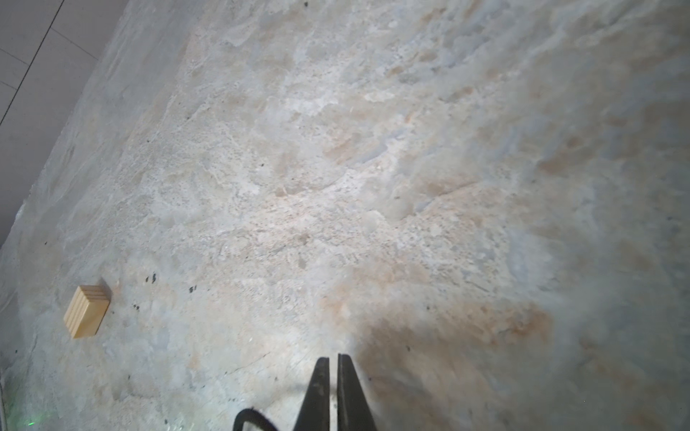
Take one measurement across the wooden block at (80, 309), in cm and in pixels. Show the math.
True size ≈ 3.2 cm
Opposite edges: (69, 304), (102, 319)
Size in pixels = √((102 - 69)² + (319 - 304)²) = 36 px
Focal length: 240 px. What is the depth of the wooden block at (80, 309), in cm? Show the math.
Distance = focal length × true size / size in pixels = 240 × 3.2 / 36 = 21.3 cm
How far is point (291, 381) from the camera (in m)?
0.123
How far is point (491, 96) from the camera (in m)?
0.111
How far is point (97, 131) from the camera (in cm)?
30.2
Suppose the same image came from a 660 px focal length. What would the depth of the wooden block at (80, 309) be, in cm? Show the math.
Distance = focal length × true size / size in pixels = 660 × 3.2 / 36 = 58.7 cm
